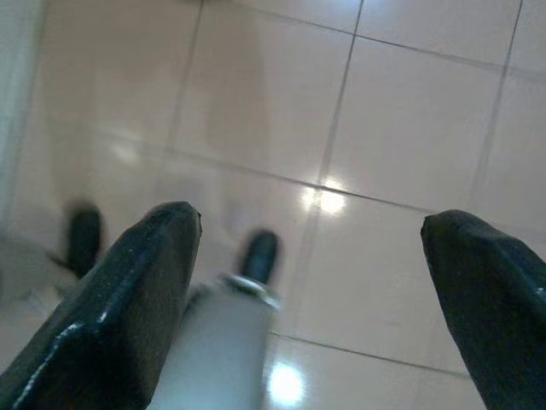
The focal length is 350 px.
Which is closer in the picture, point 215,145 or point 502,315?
point 502,315

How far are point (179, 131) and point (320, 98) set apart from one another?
267 millimetres

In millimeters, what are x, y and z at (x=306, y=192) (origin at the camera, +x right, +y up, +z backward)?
(62, 15, -650)

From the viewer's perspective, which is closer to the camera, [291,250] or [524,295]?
[524,295]

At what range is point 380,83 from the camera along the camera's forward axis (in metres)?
0.640

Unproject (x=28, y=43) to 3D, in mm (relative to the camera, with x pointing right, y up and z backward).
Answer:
(-442, 282, -618)

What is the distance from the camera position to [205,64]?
24.72 inches

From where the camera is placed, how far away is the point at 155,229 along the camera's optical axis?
0.076 metres

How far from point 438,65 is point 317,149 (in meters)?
0.275

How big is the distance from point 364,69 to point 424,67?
4.43 inches

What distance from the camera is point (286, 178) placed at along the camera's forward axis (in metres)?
0.650

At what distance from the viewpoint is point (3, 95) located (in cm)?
62.1

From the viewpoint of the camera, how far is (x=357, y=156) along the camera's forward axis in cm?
65.0

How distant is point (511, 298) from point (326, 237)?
0.593m

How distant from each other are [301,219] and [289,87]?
24.4 cm

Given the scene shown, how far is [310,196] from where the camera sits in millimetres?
651

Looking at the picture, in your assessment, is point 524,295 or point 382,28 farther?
point 382,28

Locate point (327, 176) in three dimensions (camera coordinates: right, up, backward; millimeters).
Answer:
(100, 45, -651)

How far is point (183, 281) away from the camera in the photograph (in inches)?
3.50

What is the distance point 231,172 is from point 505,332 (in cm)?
59.6

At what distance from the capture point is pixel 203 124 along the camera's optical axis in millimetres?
636
